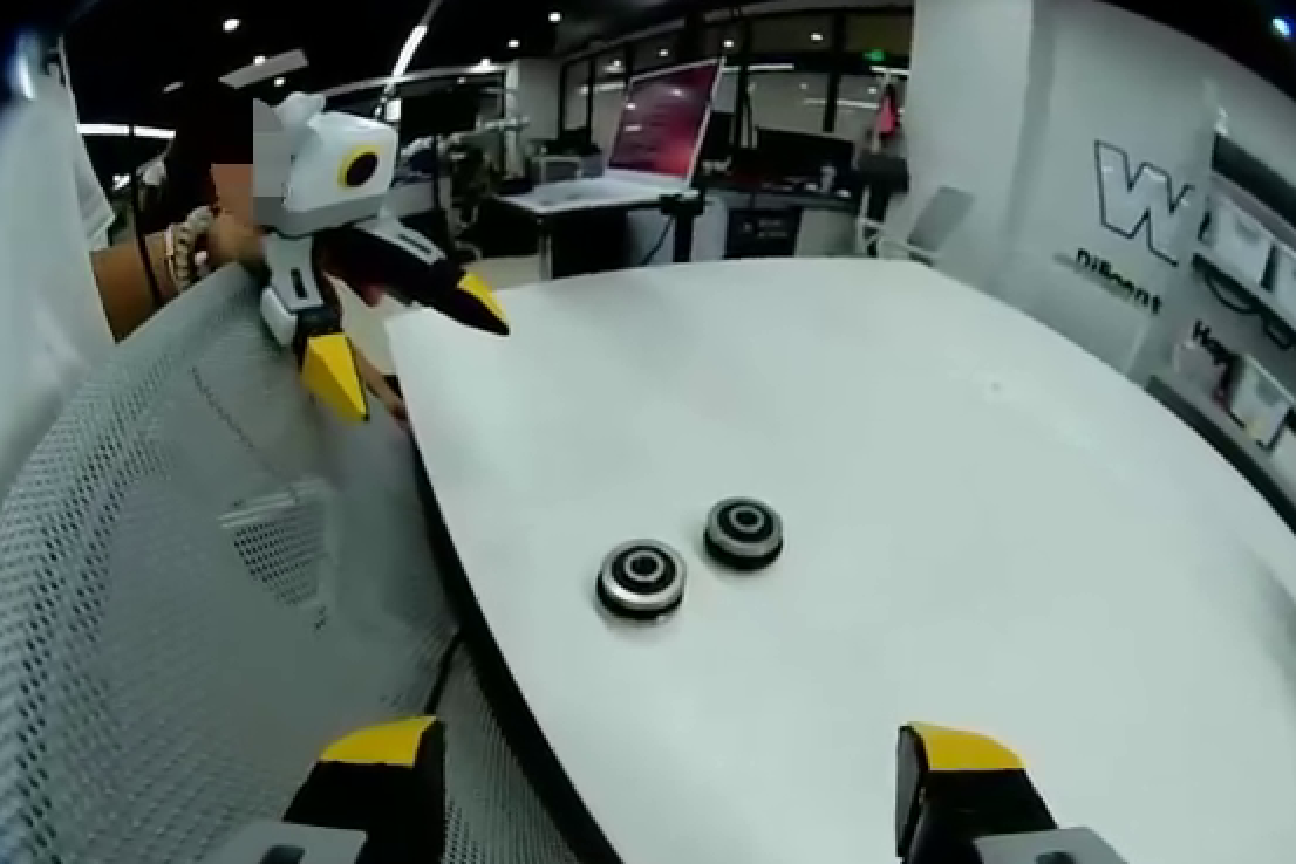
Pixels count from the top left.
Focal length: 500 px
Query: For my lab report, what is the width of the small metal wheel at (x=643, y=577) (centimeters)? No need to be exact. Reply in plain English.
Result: Width-wise, the small metal wheel at (x=643, y=577) comes in at 4 centimeters.
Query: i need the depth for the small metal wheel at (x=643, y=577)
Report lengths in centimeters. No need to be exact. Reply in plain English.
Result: In camera coordinates, the small metal wheel at (x=643, y=577) has a depth of 23 centimeters.
